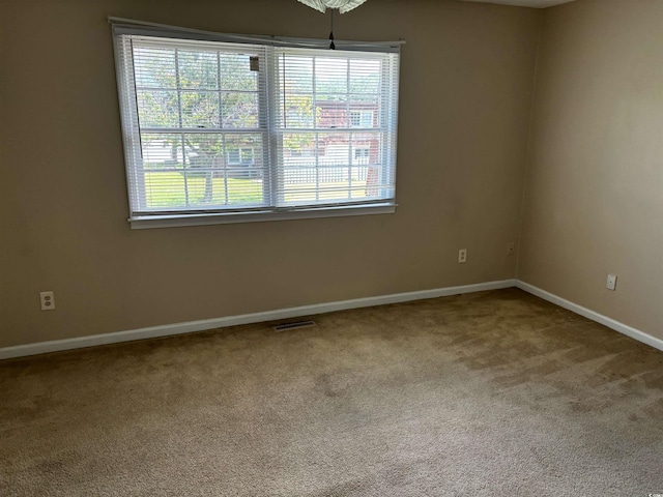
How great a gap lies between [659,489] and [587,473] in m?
0.26

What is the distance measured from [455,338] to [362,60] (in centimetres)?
209

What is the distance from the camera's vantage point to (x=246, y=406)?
2.56 m

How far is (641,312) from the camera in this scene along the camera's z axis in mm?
3314

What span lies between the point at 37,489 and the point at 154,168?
192 cm

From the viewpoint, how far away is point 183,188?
128 inches

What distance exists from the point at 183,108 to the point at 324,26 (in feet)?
3.70

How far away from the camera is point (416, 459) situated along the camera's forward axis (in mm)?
2146

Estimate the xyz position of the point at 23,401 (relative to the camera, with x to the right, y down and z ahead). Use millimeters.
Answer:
(-1654, 820, 2590)

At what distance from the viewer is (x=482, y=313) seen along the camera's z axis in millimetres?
3822

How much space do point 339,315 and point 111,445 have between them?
6.31 feet

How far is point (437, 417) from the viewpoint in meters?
2.46

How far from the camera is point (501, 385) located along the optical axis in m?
2.75

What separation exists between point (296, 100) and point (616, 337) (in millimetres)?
2786

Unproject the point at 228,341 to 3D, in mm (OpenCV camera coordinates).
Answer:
(-711, 640, 3330)

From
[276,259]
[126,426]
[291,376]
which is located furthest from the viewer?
[276,259]

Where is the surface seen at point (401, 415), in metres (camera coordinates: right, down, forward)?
(0.36, 0.86, 2.47)

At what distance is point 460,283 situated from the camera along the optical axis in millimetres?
4262

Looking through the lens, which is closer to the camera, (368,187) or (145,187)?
(145,187)

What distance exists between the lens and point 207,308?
351cm

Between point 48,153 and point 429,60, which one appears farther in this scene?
point 429,60

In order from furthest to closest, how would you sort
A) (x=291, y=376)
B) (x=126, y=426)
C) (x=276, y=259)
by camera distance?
(x=276, y=259) → (x=291, y=376) → (x=126, y=426)
